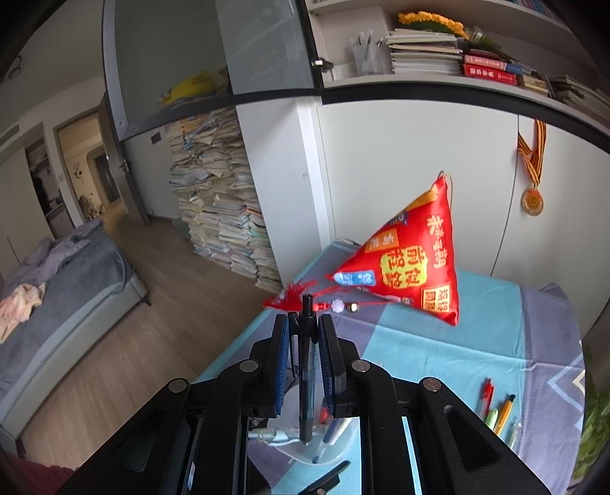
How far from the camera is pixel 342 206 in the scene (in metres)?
0.700

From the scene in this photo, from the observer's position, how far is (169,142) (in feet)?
3.567

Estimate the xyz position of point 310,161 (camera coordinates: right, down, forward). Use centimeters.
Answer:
(2.2, -27.6, 61.2)

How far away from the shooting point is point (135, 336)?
1.047 m

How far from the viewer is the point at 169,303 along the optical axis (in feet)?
4.116

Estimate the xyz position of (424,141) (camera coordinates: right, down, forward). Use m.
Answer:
(0.286, -0.279, 0.448)

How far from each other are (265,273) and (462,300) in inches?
38.20

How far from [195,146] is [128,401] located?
1.290 meters

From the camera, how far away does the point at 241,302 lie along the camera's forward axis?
118.2cm

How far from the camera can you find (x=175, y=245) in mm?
1903

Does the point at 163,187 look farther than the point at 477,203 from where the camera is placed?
Yes

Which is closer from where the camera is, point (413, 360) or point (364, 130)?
point (413, 360)

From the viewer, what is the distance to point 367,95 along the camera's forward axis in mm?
466

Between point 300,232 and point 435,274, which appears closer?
point 435,274

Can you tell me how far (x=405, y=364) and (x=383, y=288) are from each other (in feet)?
0.364

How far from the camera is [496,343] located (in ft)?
0.790

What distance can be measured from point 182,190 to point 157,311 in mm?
762

